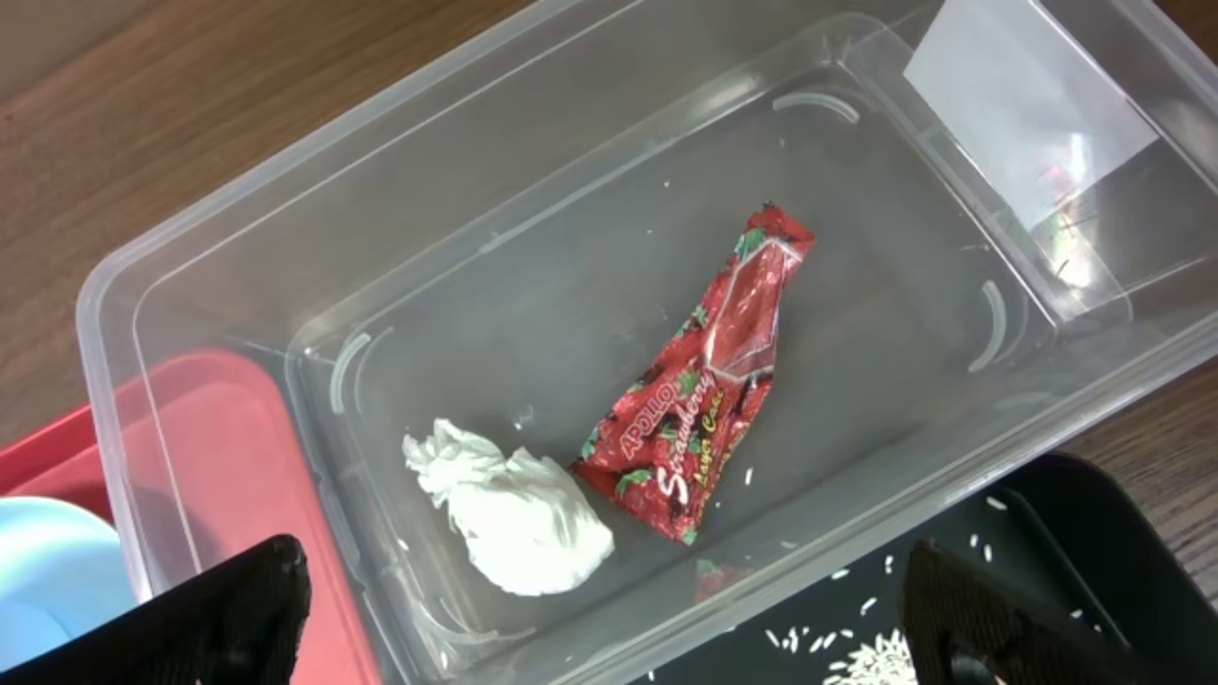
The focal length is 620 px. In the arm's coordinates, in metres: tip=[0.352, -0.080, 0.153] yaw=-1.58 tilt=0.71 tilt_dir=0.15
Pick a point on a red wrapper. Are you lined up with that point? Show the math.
Red wrapper: at (661, 444)
Where the gripper would land, going straight down: (656, 532)
Offset right in the image ≈ 0.003 m
Offset up in the image ≈ 0.034 m
Image right, in the arm's axes = (cos(yaw), sin(yaw)) = (cos(-1.58), sin(-1.58)) = (-0.009, -1.000)
Image up, in the arm's axes = (-sin(yaw), cos(yaw)) = (1.000, -0.009)
Move = offset right × image right + offset up × image up = 0.003 × (-0.009, -1.000) + 0.034 × (1.000, -0.009) = (0.034, -0.003) m
Target = tip + move = (0.352, -0.080) + (0.034, -0.003) = (0.386, -0.083) m
Distance to move = √(0.034² + (-0.003)²) = 0.034 m
Lined up (within 0.02 m)? 0.034 ≥ 0.02, so no
